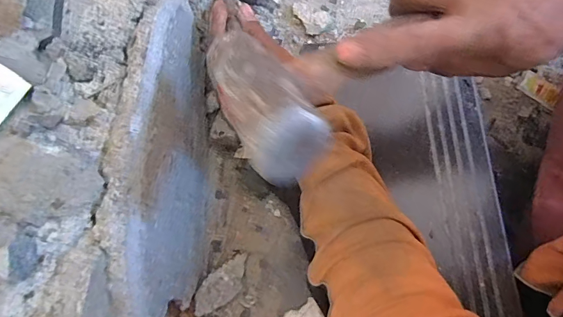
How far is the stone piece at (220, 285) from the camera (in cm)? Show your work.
Edge pixels: (246, 254), (195, 316)
Real size: about 7.2 cm
Size in the image = sqrt((246 - 195)^2 + (316 - 254)^2) = 80 px
Focal length: about 380 px
Depth = focal length * real size / size in the image = 380 * 7.2 / 80 = 34.2 cm
